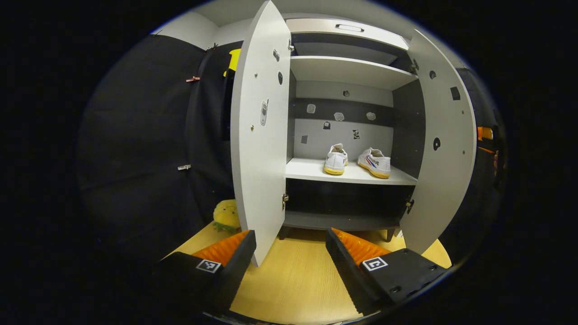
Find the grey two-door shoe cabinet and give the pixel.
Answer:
(343, 71)

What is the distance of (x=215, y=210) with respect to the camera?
1.849ft

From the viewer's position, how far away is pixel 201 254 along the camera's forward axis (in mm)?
78

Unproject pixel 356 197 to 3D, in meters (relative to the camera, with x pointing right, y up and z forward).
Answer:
(0.331, -0.186, 0.640)

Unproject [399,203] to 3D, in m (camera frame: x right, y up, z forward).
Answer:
(0.445, -0.181, 0.435)

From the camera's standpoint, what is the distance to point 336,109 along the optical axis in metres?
0.607

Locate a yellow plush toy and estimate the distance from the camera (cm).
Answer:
[227,216], 54.7 cm

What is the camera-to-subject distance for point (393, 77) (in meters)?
0.361

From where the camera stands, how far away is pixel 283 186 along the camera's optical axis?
425mm

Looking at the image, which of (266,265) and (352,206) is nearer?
(266,265)

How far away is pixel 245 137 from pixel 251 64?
12.3cm

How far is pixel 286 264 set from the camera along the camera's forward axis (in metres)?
0.374

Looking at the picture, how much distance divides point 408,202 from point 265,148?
1.723 feet

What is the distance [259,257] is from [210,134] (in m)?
0.874

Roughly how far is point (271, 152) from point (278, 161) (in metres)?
0.062

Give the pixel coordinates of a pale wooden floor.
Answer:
(294, 280)

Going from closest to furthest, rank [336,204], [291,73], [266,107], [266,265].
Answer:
[266,107] → [266,265] → [291,73] → [336,204]

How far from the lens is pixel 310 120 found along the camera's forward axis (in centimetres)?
64.7

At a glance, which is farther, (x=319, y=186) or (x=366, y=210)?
(x=319, y=186)

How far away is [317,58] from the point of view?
0.368 meters
